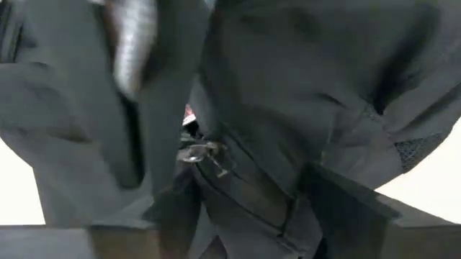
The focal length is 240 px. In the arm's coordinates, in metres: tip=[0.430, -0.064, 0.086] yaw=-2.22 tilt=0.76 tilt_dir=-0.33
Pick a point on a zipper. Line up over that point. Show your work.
Zipper: at (205, 155)
Where the gripper would land: (253, 170)
Gap right in the picture: about -0.014 m
Gap up in the picture: about 0.002 m
Picture right, in the arm's axes = (cos(yaw), sin(yaw)) = (cos(-2.22), sin(-2.22)) = (-0.605, -0.797)
Picture up, in the arm's axes = (-sin(yaw), cos(yaw)) = (0.797, -0.605)
Move = gap right * picture right + gap up * picture up = -0.014 * (-0.605, -0.797) + 0.002 * (0.797, -0.605) = (0.010, 0.010) m
New position = tip + move = (0.430, -0.064) + (0.010, 0.010) = (0.440, -0.054) m
Distance to move = sqrt(0.010^2 + 0.010^2) = 0.014 m
Lined up already (within 0.02 m)? 0.014 < 0.02, so yes
